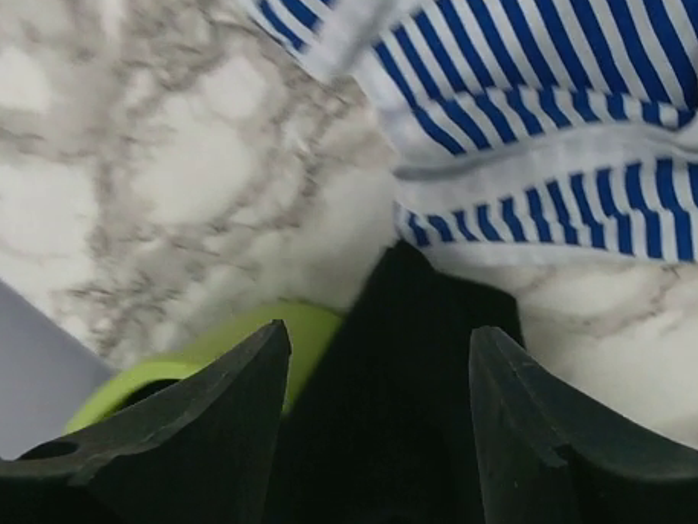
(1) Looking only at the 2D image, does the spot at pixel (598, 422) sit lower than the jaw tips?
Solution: Yes.
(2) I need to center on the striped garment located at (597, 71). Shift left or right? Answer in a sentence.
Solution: In the photo, the striped garment is found to the right of the gripper.
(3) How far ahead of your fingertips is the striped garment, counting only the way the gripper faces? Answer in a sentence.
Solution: To be level with the striped garment, the gripper must still advance 86 millimeters.
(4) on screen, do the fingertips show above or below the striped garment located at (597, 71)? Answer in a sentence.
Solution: The fingertips appear below the striped garment located at (597, 71) in the picture.
